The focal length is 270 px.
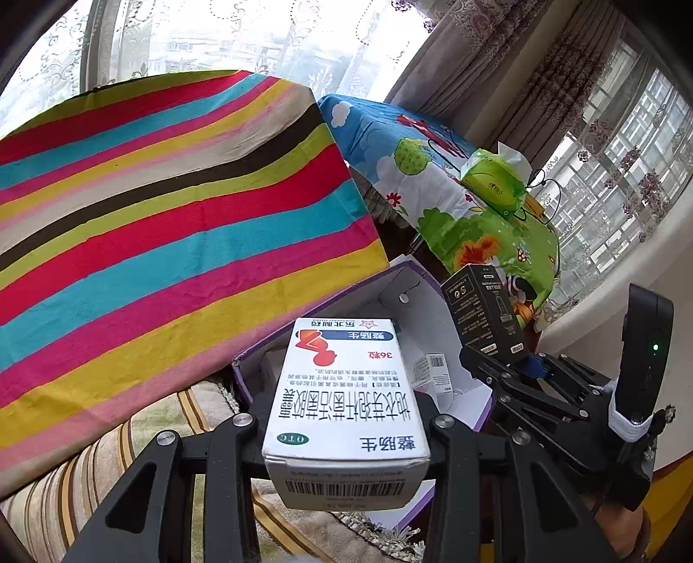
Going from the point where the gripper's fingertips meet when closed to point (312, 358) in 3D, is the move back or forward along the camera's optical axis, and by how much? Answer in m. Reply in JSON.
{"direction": "back", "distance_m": 0.036}

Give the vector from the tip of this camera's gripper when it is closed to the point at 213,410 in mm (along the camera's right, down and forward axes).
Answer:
(-105, 56, 56)

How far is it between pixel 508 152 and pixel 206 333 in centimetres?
59.2

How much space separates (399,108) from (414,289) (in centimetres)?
68.7

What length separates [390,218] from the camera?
4.360ft

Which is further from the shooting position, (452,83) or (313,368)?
(452,83)

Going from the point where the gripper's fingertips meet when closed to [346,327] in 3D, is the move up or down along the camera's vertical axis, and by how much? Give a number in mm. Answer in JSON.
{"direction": "up", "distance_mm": 23}

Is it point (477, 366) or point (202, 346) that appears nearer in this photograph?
point (477, 366)

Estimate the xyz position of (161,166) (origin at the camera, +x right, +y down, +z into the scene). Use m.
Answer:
(-0.311, -0.228, 0.340)

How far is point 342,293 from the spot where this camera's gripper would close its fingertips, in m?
0.189

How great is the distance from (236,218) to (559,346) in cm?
163.7

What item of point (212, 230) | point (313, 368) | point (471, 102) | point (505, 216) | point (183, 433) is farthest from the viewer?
point (471, 102)

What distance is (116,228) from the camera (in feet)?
0.836

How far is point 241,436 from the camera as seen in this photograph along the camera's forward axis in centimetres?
7.0

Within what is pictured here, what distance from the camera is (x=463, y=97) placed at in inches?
30.46

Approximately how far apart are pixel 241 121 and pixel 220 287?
35.9cm

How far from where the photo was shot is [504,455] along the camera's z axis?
6.2cm

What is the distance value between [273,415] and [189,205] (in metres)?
0.357

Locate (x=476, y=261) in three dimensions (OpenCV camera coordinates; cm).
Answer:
(25.7, -7.2, 46.1)

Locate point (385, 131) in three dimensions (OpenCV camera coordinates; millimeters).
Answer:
(93, -356, 482)

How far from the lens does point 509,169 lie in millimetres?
404

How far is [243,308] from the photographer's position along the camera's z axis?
270 mm

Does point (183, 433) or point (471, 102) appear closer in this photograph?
point (183, 433)

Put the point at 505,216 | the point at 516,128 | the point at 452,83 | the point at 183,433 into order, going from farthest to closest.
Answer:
the point at 516,128 > the point at 452,83 > the point at 505,216 > the point at 183,433

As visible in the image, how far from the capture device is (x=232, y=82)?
420 mm

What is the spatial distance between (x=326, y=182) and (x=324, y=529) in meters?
0.429

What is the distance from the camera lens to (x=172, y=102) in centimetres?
37.2
